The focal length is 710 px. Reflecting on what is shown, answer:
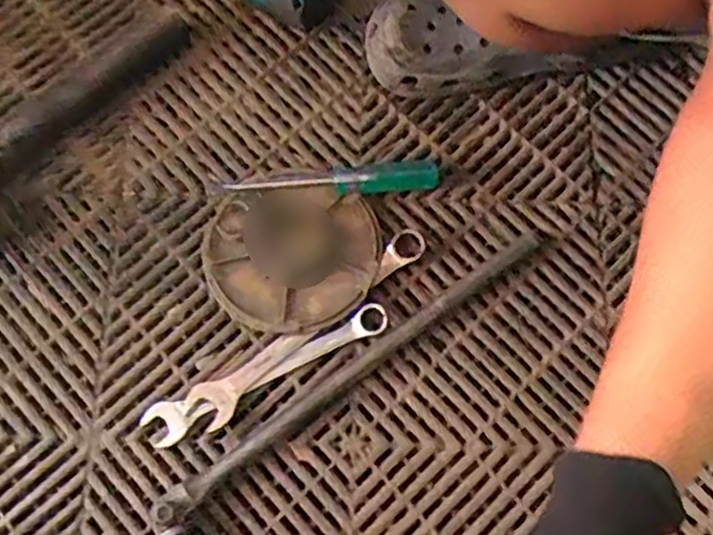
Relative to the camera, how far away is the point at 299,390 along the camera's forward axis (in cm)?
56.2

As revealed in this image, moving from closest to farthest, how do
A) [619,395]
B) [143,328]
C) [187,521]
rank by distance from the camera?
[619,395], [187,521], [143,328]

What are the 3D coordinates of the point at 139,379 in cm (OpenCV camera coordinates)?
(-17.1, 8.9, 56.9)

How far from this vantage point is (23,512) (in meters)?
0.539

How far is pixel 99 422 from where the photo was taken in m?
0.560

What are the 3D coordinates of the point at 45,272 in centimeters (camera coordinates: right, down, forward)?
(-25.4, 0.4, 59.0)

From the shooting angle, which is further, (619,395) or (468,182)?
(468,182)

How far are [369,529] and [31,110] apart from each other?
44.3 cm

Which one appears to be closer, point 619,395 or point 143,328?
point 619,395

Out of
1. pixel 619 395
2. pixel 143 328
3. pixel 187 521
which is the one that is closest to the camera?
pixel 619 395

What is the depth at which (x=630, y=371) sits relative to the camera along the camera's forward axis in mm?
322

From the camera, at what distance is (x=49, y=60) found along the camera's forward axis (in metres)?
0.646

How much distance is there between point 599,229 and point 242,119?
318 millimetres

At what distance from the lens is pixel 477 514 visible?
0.536 meters

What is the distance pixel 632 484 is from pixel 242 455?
0.315 m

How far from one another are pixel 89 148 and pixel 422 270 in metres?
0.305

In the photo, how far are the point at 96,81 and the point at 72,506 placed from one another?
35.3 centimetres

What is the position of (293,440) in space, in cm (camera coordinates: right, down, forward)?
(-4.8, 13.2, 54.8)

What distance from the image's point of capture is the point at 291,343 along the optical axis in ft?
1.835

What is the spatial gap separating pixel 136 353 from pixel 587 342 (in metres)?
0.361

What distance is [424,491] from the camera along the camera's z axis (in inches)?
21.29

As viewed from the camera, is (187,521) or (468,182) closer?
(187,521)

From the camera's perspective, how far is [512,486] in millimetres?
540
